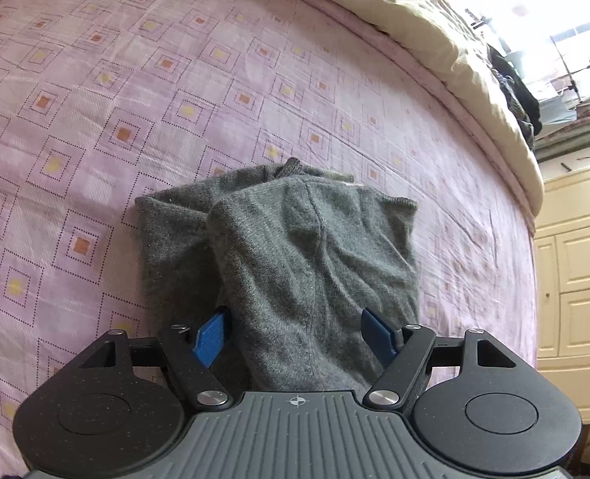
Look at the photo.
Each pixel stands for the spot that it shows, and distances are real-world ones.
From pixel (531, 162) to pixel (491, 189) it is 32 cm.
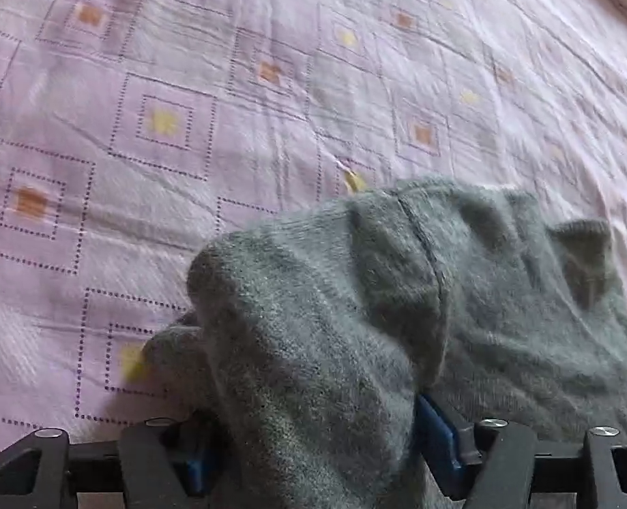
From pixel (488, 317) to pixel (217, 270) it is 9 cm.
